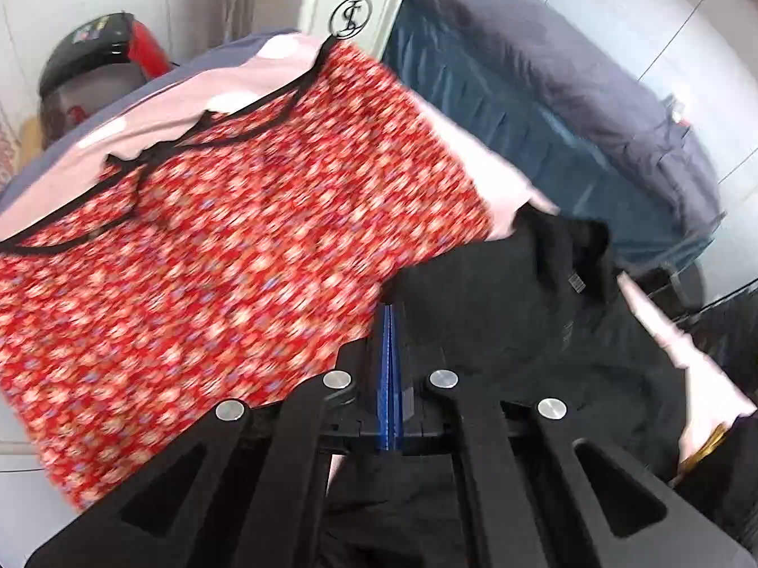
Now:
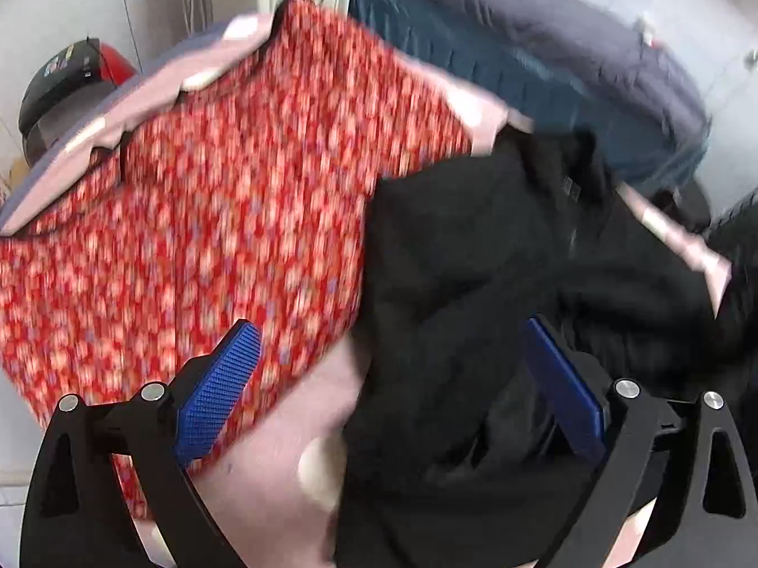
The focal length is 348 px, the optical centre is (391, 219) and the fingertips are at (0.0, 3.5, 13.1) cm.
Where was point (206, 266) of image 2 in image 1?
[214, 332]
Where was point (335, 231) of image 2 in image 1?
[346, 315]
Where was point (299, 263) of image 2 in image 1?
[306, 345]
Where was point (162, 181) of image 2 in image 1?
[177, 229]
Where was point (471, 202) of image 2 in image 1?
[480, 290]
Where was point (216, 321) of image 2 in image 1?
[218, 389]
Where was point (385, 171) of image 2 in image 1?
[403, 254]
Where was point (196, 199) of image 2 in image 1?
[211, 259]
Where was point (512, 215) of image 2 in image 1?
[517, 305]
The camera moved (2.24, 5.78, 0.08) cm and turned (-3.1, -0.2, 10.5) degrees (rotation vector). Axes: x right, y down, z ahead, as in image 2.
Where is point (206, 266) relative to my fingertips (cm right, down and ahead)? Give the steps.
Match in image 1: (214, 332)
Lens distortion: too large to triangulate
Depth by eye ≈ 22.9 cm
Right of the camera ≈ -13.6 cm
Down from the camera ≈ 3.5 cm
From the fingertips = (right, down, depth) - fingertips = (-13.6, 3.5, 22.9) - (0.0, 3.5, 13.1) = (-13.6, 0.0, 9.8) cm
Would closing now pinch that exact spot? no
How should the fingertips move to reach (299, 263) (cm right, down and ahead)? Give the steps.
Match in image 1: (306, 345)
Lens distortion: too large to triangulate
Depth by eye ≈ 25.4 cm
Right of the camera ≈ -6.9 cm
Down from the camera ≈ 3.3 cm
From the fingertips = (right, down, depth) - fingertips = (-6.9, 3.3, 25.4) - (0.0, 3.5, 13.1) = (-6.9, -0.2, 12.3) cm
Would closing now pinch that exact spot? no
